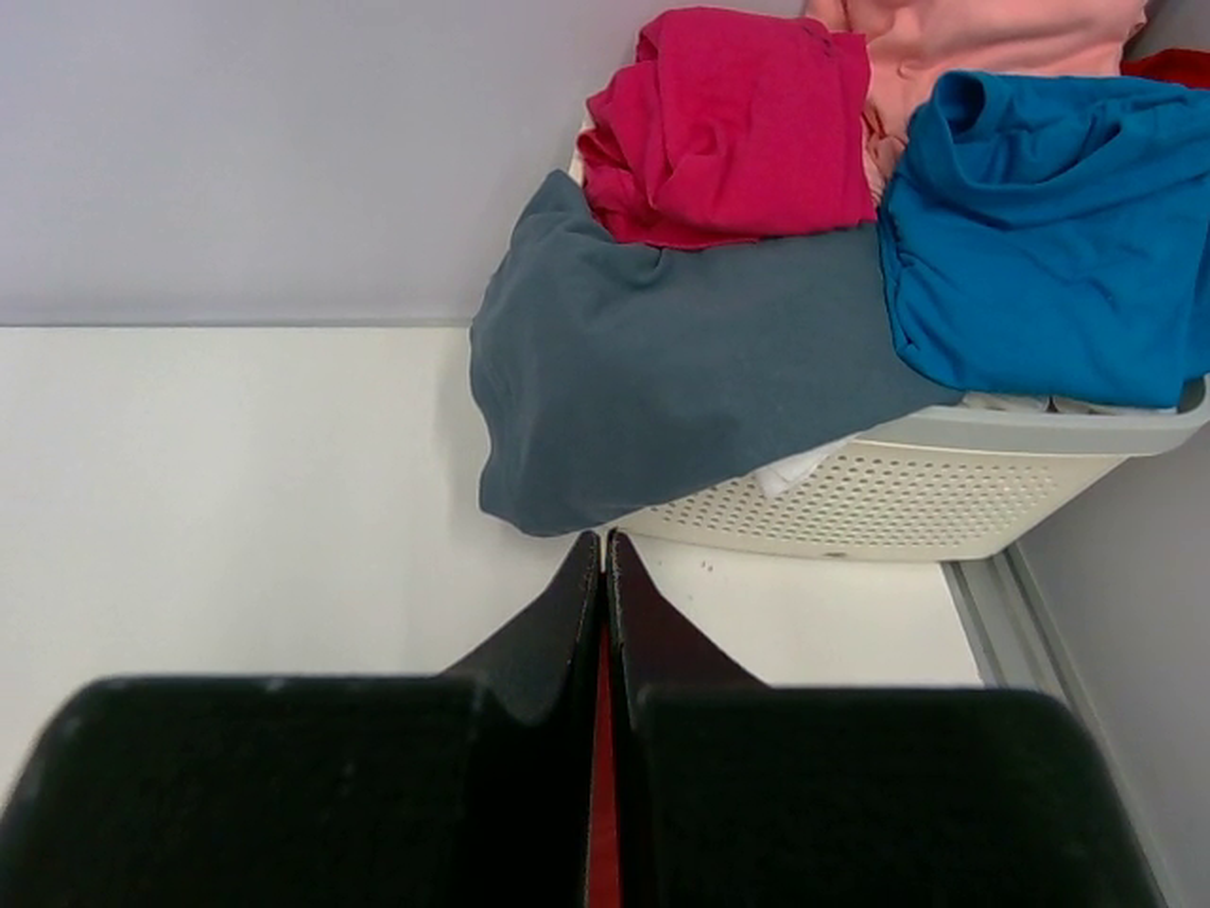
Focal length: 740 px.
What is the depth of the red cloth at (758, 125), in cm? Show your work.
True size: about 15.7 cm
Endpoints: (584, 132), (860, 122)
Size in pixels = sqrt((860 - 584)^2 + (132 - 122)^2) = 276 px
Depth = focal length * true size / size in pixels = 740 * 15.7 / 276 = 42.1 cm
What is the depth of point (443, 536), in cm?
51.4
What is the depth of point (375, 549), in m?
0.50
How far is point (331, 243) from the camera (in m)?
0.57
